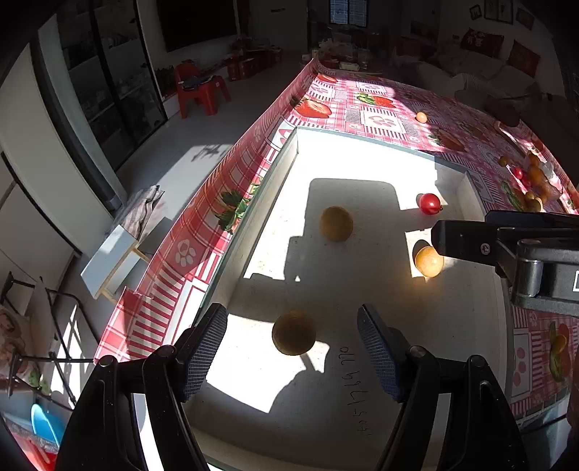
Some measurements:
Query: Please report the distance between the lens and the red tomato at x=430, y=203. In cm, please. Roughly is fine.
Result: 18 cm
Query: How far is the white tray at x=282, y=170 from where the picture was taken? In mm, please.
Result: 208 mm
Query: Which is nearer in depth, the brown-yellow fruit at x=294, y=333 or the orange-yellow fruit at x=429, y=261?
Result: the brown-yellow fruit
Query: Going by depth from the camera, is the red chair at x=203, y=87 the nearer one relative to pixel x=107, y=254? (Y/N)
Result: N
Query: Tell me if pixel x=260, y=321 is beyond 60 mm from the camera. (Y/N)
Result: Y
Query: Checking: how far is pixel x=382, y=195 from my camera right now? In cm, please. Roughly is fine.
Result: 20 cm
